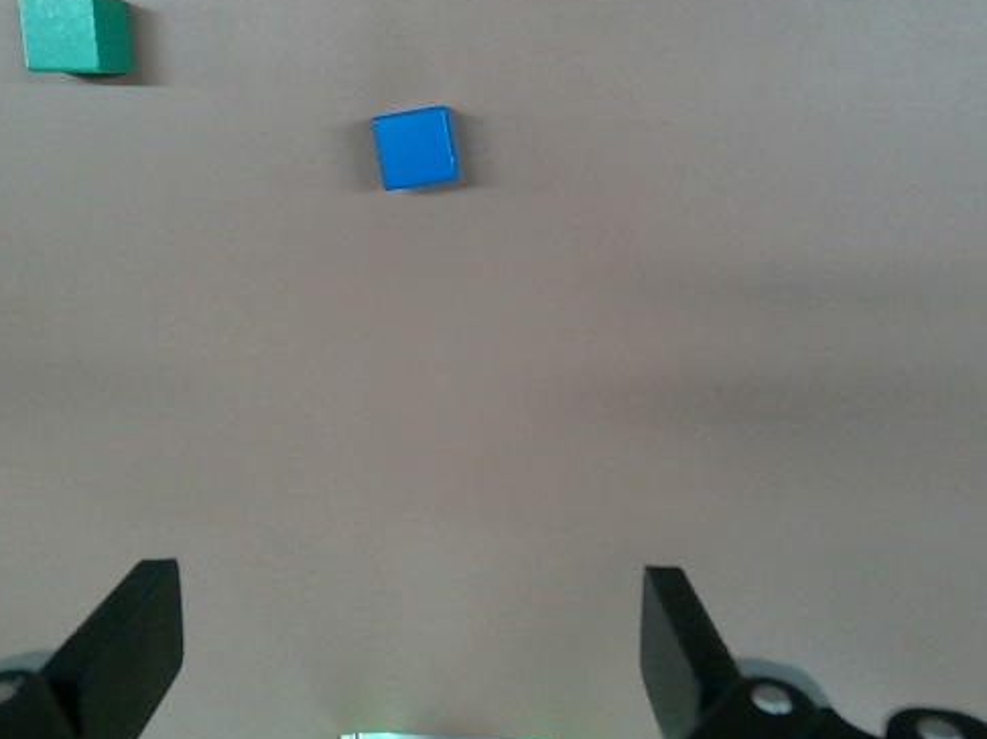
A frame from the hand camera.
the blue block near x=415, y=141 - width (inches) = 2
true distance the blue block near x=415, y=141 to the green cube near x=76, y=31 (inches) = 9
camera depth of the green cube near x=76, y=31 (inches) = 20
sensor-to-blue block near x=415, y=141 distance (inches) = 21
